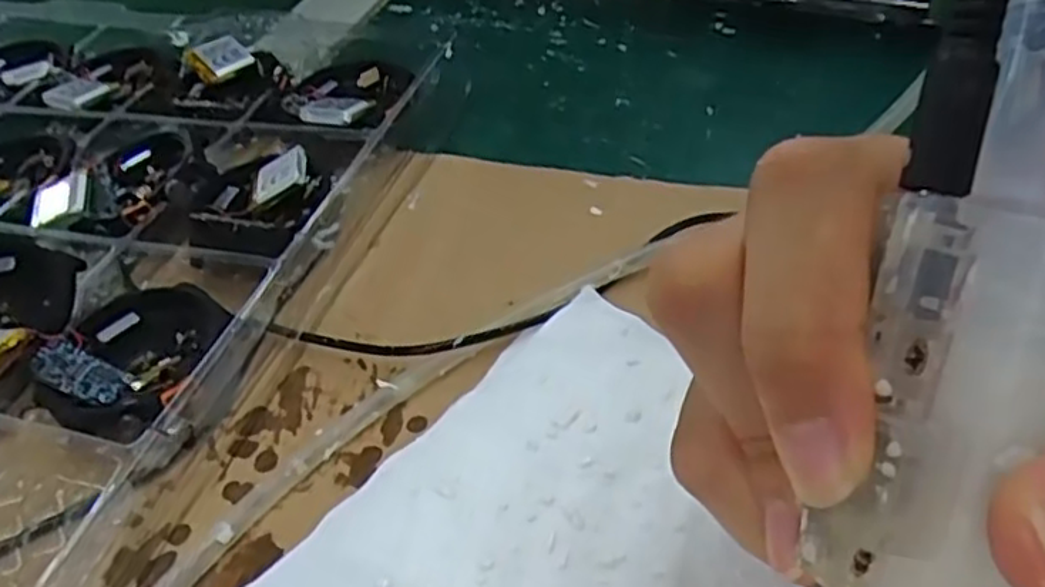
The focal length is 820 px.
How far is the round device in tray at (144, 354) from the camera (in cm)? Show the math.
Edges: (185, 283), (63, 427)
Real size ≈ 5.5 cm
Size in pixels = √((185 − 63)² + (427 − 283)²) = 189 px
Distance = focal length × real size ÷ size in pixels = 820 × 5.5 ÷ 189 = 23.9 cm
